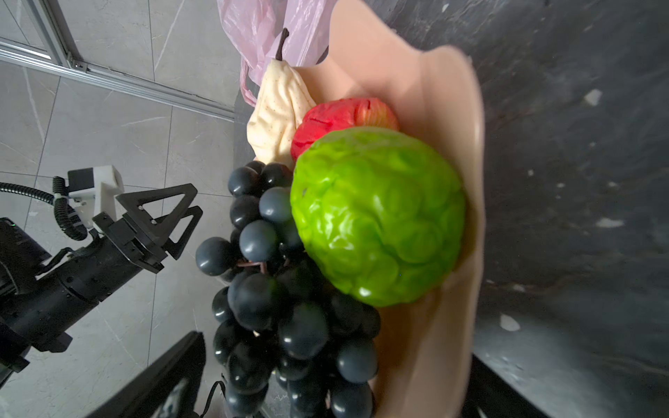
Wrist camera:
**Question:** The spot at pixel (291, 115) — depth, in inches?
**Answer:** The camera is 5.0 inches from the spot at pixel (291, 115).

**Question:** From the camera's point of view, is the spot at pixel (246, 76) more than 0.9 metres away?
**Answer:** nope

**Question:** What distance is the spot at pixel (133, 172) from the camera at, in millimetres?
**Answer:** Around 654 millimetres.

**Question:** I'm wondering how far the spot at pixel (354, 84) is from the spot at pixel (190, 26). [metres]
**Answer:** Around 0.637 metres.

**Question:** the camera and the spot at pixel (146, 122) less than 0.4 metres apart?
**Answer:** nope

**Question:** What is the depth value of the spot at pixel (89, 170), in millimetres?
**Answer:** About 294 millimetres.

